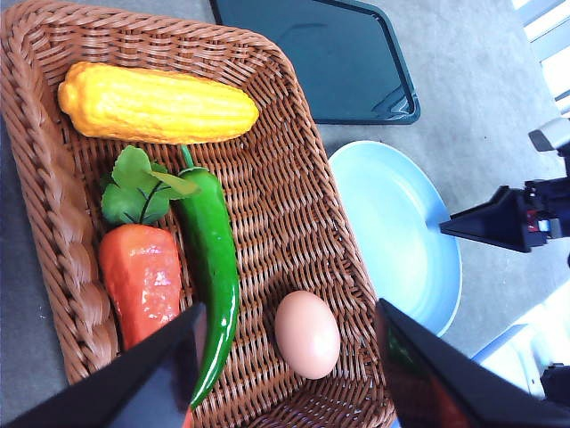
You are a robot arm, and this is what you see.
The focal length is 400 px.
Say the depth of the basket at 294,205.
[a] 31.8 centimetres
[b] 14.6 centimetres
a
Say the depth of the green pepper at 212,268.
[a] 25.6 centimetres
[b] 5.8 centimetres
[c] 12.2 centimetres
a
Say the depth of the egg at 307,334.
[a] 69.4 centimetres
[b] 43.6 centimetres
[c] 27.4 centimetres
c
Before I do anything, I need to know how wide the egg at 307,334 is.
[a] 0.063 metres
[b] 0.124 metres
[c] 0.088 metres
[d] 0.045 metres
d
